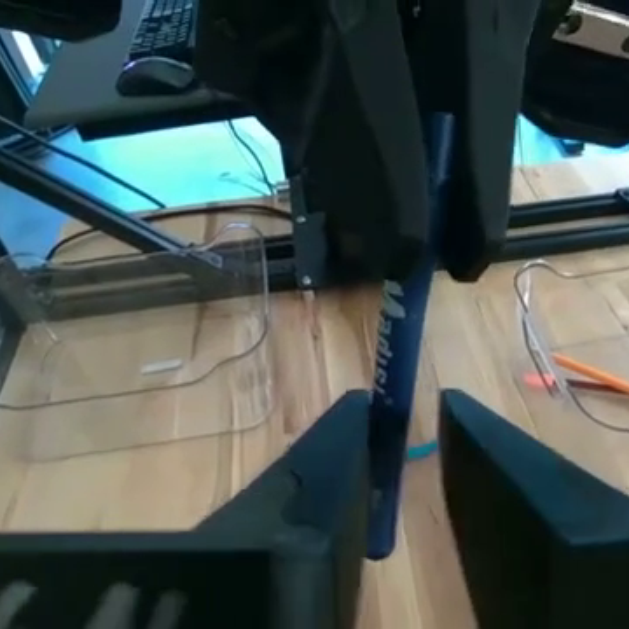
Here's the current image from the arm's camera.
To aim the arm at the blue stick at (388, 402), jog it 0.5 cm to the left and 0.3 cm up.
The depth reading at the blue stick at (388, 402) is 10.6 cm.
